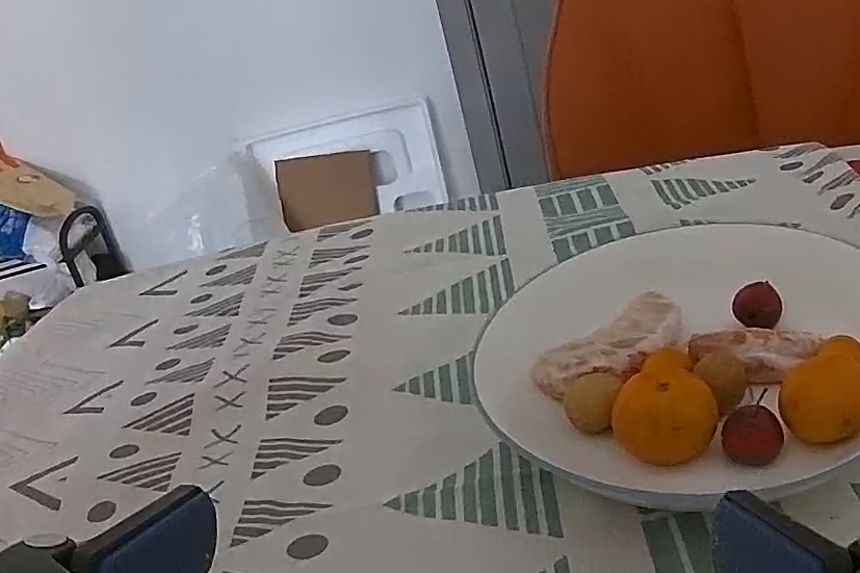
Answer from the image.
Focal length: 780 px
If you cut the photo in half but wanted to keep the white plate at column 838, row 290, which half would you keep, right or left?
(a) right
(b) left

(a)

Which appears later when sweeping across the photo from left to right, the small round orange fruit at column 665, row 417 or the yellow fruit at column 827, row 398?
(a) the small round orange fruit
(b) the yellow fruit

(b)

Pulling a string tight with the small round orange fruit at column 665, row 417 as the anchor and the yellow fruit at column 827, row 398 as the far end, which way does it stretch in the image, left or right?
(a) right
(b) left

(a)

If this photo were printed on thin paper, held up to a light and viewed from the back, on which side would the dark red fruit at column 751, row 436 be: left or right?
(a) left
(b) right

(a)

